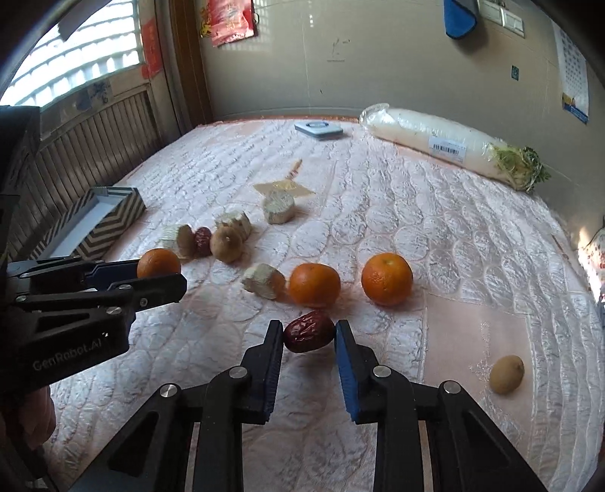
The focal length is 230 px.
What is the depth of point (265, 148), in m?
0.34
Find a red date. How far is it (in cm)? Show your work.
Position in the image: (309, 332)
Edges: (301, 316), (315, 349)
Apparent size = √((315 - 301)² + (349 - 316)²) = 36 px
Physical size ≈ 1.8 cm
Depth = focal length · physical size / apparent size = 230 · 1.8 / 36 = 11.5 cm
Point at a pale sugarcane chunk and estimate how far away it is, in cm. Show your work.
Position in the image: (261, 279)
Edges: (244, 272), (283, 288)
Apparent size = √((283 - 244)² + (288 - 272)²) = 42 px
Physical size ≈ 2.7 cm
Depth = focal length · physical size / apparent size = 230 · 2.7 / 42 = 14.8 cm
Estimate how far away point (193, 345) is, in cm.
13.6
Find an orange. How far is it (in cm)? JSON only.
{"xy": [387, 277], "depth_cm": 13.2}
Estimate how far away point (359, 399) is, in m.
0.07
